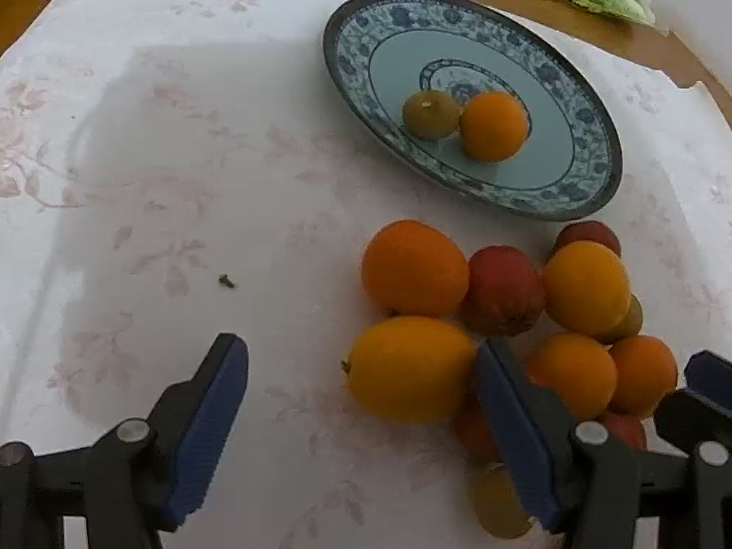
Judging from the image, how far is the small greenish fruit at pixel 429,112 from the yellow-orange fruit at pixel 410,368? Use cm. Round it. 11 cm
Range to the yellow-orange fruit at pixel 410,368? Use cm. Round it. 12 cm
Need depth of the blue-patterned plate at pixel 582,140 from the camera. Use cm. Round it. 23 cm
